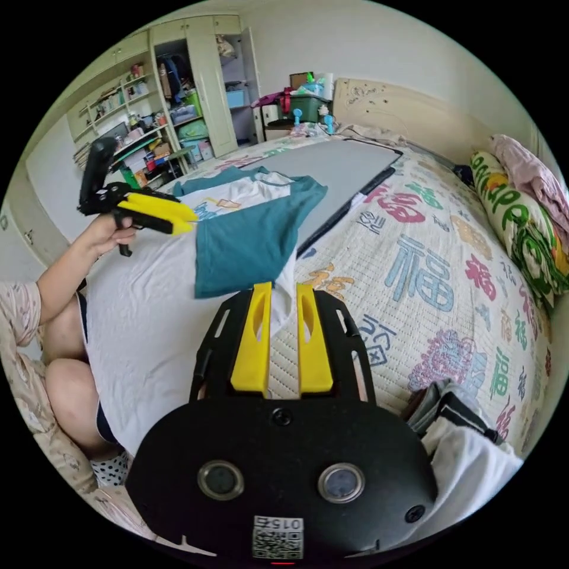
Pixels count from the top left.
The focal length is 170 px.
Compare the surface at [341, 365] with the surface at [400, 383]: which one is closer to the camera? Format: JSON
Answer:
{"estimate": "surface at [341, 365]"}
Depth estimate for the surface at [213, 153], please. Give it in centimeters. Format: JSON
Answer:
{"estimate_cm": 174.9}
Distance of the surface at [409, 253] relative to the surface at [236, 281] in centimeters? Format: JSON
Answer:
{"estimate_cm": 30.2}
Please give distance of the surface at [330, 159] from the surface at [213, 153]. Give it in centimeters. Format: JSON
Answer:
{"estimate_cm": 218.1}
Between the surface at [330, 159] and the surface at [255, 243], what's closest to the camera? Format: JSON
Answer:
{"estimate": "surface at [255, 243]"}
